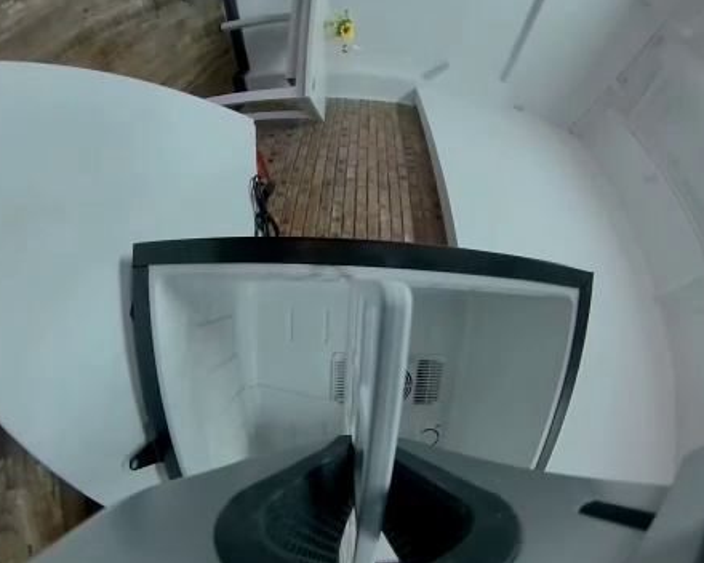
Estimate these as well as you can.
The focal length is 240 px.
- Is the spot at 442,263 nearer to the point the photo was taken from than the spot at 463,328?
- Yes.
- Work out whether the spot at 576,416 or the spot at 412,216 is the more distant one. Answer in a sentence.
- The spot at 412,216 is deeper.
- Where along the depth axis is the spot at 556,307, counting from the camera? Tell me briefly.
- 8.3 inches or so.
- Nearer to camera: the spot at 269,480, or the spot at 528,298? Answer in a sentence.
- The nearer one is the spot at 269,480.
